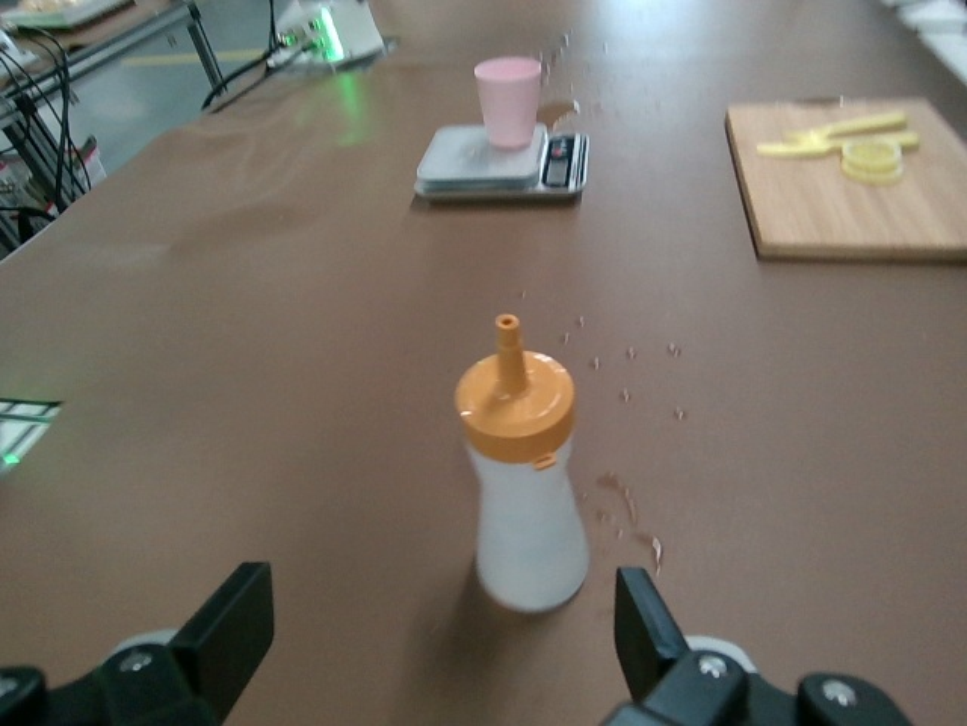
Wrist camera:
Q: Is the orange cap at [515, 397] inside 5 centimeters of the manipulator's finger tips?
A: nope
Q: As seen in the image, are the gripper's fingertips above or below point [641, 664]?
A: above
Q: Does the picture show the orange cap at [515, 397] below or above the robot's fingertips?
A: above
